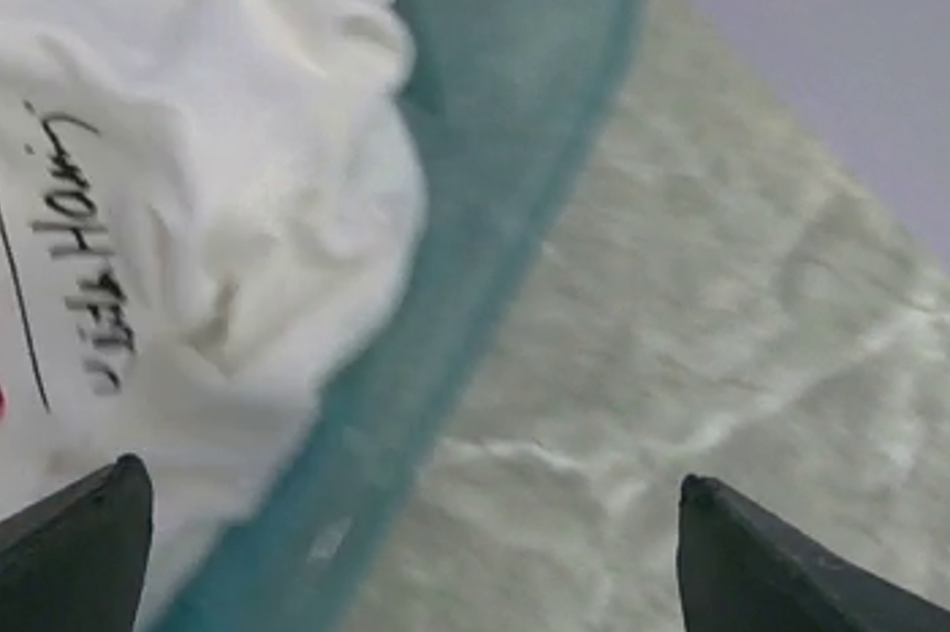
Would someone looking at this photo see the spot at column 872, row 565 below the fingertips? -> Yes.
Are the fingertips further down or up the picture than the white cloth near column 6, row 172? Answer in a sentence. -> The fingertips are further down in the picture.
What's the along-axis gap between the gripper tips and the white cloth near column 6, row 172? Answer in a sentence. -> In the pointing direction, the distance still to close between the jaws and the white cloth near column 6, row 172 is 0.080m.
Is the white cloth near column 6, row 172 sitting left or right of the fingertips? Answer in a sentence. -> To line up with the white cloth near column 6, row 172, the gripper must shift left.
